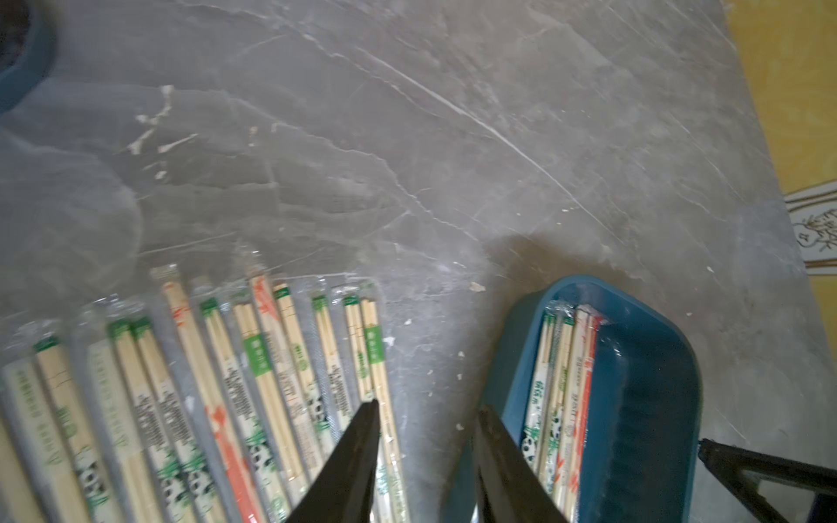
Which way should the end effector shift to line up with the dark teal plastic tray @ 637,465, left or right?
Answer: right
Project the fingertip-to-dark teal plastic tray @ 637,465 vector onto the approach axis: how long is it in inches? Round it. Write numbers in words.
Answer: three inches
